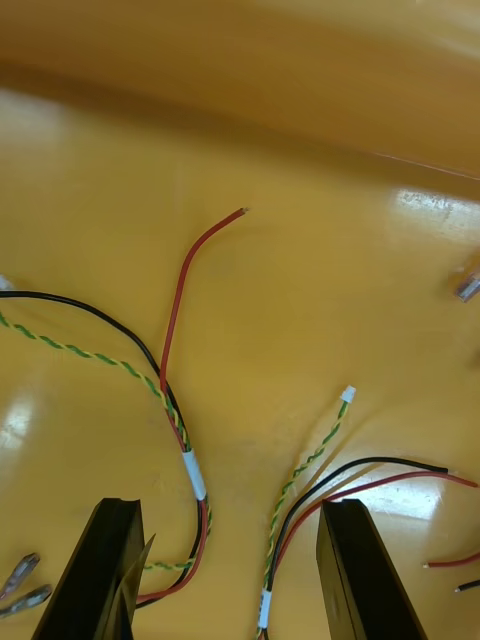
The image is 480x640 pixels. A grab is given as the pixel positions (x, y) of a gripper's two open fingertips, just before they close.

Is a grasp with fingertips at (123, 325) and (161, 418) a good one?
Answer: No

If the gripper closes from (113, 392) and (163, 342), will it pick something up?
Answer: Yes

